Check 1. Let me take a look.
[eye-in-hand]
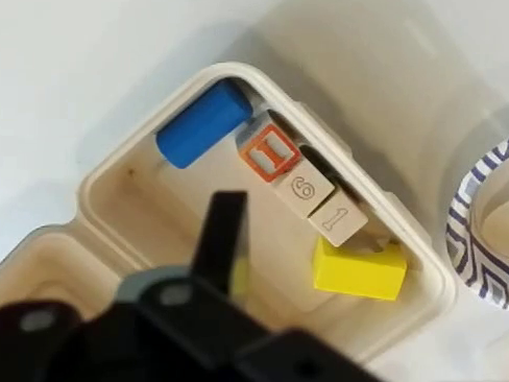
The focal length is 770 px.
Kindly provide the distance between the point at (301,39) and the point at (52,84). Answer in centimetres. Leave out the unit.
16.8
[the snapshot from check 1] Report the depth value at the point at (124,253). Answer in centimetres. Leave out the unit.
52.0
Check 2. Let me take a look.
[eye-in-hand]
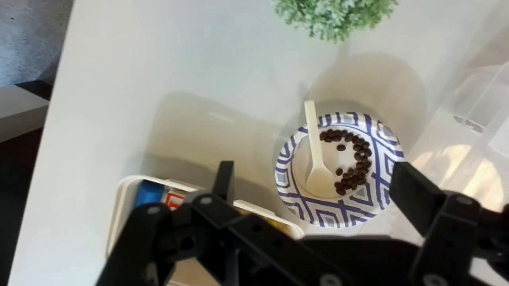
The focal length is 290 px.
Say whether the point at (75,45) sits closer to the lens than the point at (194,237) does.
no
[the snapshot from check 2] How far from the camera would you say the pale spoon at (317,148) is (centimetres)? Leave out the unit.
33.6
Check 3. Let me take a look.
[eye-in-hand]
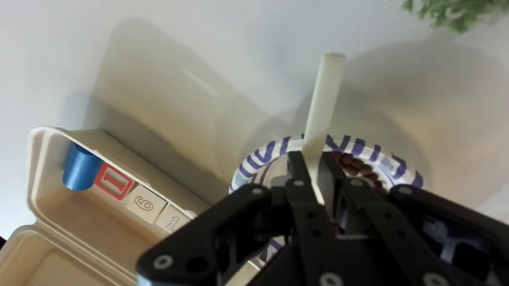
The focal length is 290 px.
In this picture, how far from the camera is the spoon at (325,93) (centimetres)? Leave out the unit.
14.9
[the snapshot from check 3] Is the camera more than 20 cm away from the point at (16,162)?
yes
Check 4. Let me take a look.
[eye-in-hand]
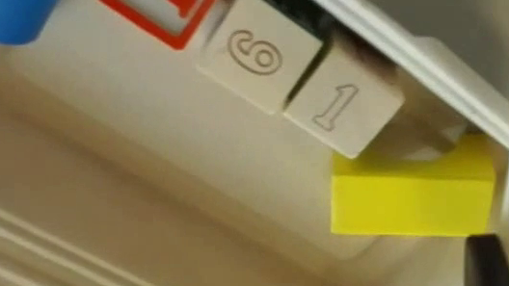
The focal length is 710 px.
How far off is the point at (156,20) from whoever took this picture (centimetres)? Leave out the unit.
23.4
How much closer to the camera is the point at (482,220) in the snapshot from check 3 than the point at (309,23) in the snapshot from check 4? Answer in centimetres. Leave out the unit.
13.5
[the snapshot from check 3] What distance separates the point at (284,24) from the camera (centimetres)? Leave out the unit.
19.3
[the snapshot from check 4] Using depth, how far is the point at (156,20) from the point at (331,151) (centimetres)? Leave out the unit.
9.3
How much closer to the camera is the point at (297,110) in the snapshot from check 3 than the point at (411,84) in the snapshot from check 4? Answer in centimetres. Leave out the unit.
4.1
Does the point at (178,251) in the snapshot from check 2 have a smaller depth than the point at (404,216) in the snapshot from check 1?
yes
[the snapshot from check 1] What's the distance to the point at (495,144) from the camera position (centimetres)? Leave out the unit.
52.1
